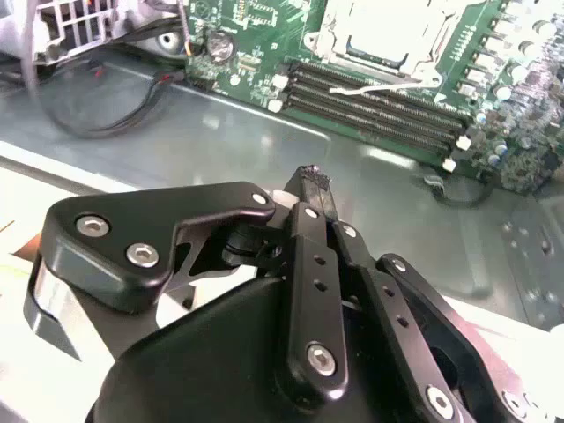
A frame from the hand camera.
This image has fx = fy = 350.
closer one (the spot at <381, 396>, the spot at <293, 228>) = the spot at <381, 396>
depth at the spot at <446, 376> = 9.3 cm
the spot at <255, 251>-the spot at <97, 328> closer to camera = the spot at <97, 328>
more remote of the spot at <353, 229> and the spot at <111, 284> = the spot at <353, 229>
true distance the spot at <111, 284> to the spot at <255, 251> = 5.2 cm
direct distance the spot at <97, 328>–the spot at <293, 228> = 5.9 cm
